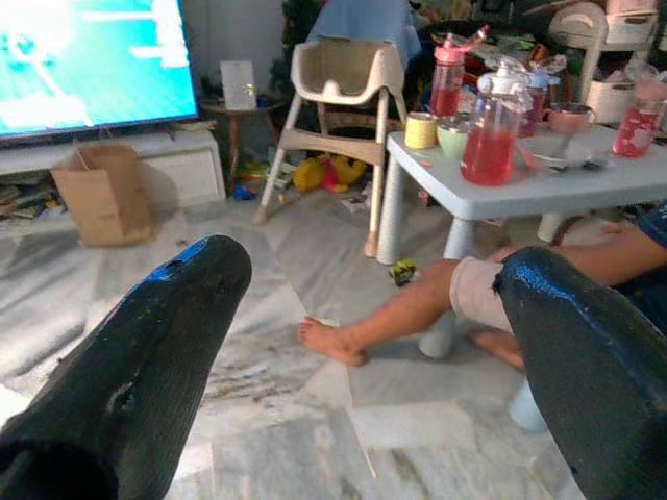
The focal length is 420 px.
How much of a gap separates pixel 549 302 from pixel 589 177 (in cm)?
111.4

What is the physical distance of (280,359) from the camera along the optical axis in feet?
3.73

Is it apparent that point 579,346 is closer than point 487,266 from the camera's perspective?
Yes

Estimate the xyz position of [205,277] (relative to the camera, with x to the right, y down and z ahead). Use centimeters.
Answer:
(-2.5, 0.6, 8.5)

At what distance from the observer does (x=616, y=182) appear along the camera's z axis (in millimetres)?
992

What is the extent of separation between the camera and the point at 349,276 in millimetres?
1458

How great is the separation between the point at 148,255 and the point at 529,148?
1324 mm

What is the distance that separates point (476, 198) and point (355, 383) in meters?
0.54

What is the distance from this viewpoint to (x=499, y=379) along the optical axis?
3.558 ft

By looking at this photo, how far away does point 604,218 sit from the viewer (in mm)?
1015

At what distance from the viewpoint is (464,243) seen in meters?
0.96

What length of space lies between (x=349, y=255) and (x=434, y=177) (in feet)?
2.03

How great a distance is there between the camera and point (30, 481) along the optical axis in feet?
0.23

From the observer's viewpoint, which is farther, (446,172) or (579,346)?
(446,172)

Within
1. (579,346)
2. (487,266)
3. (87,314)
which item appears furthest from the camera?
(87,314)

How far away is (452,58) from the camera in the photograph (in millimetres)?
1127

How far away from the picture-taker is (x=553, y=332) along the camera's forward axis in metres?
0.08

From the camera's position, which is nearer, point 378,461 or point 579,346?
point 579,346

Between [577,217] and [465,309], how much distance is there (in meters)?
0.46

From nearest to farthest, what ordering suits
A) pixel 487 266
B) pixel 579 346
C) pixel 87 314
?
1. pixel 579 346
2. pixel 487 266
3. pixel 87 314

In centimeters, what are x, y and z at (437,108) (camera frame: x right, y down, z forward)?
(29.5, -38.5, 118.8)

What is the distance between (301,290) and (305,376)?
1.177ft

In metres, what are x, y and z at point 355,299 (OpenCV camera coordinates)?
(0.075, 0.172, 1.350)
